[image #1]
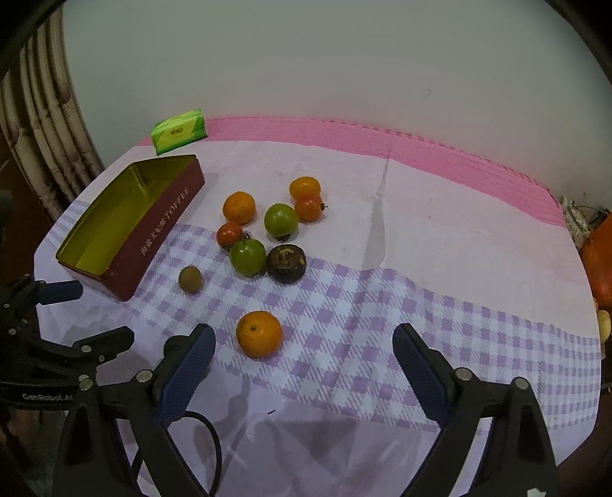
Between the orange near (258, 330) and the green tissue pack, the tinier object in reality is the orange.
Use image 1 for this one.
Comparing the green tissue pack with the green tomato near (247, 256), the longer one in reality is the green tissue pack.
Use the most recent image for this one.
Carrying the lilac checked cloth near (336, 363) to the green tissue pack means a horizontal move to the left in the frame.
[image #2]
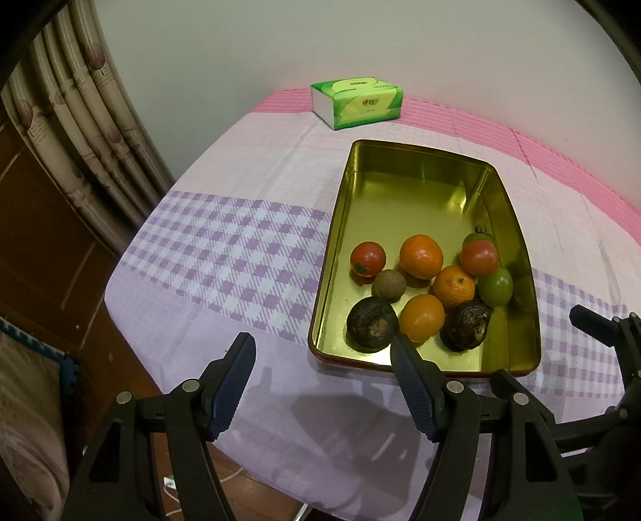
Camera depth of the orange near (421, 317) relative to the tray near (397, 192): closer.
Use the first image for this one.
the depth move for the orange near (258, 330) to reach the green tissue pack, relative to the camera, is farther
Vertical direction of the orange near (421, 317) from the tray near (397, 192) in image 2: down
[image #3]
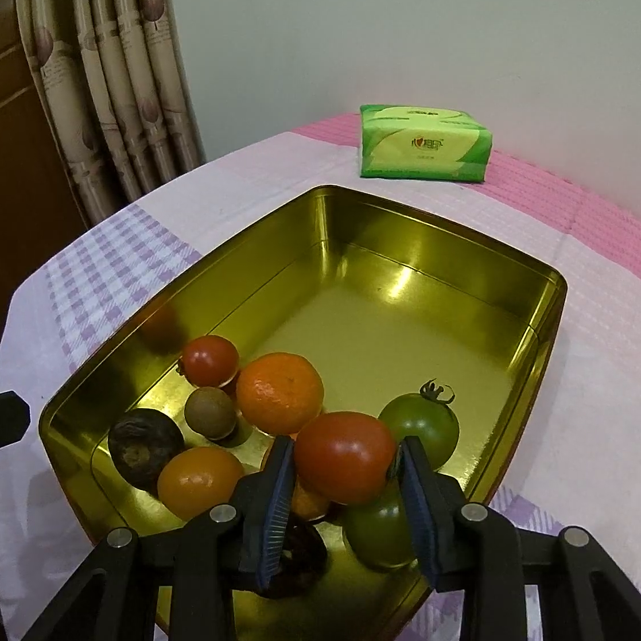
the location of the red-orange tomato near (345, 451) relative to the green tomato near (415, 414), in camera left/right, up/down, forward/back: 0.028 meters left, 0.005 meters down and 0.035 meters back
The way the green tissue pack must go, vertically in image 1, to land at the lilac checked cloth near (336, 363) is down.
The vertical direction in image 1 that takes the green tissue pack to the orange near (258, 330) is down.
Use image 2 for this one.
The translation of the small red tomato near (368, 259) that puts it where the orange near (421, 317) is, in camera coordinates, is 0.035 meters right, 0.043 meters down and 0.029 meters back.
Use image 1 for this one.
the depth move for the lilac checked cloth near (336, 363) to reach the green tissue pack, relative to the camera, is farther
